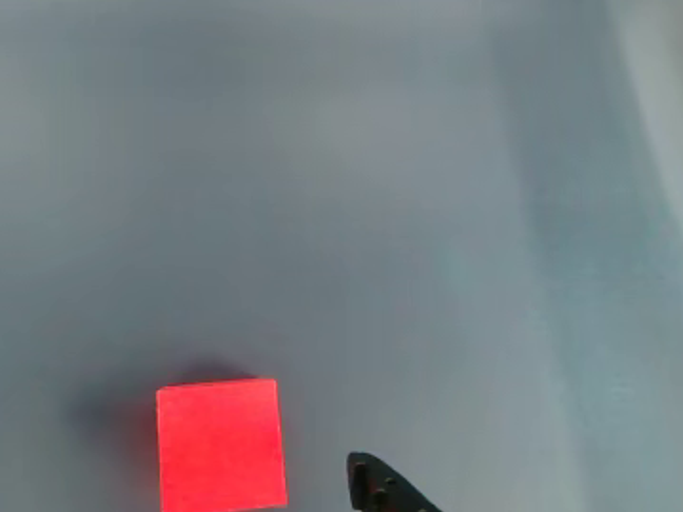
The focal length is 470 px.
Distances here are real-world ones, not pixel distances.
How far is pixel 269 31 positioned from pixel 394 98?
5.9 cm

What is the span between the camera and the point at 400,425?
0.553ft

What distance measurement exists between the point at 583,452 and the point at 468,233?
0.297 ft

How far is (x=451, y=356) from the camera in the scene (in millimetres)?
182

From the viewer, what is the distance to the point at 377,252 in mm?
185

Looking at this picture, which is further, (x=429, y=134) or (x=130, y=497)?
(x=429, y=134)

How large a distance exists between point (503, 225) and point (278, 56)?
114 millimetres

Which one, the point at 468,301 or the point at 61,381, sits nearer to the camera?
the point at 61,381

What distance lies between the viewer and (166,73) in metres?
0.179

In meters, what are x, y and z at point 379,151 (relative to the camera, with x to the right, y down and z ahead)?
(0.014, -0.042, 0.197)

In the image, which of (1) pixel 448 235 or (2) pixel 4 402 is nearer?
(2) pixel 4 402

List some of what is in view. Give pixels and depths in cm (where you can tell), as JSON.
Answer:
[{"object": "grey-blue mat", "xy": [293, 111], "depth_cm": 19.1}, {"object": "small bright red matte cube", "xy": [219, 450]}]

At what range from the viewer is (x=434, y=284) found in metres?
0.188

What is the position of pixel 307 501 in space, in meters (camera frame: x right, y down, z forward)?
(-0.012, 0.082, 0.152)

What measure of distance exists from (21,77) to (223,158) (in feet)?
0.266

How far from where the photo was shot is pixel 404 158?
7.84 inches

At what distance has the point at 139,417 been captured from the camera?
143 mm

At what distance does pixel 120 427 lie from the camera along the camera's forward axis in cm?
14.0
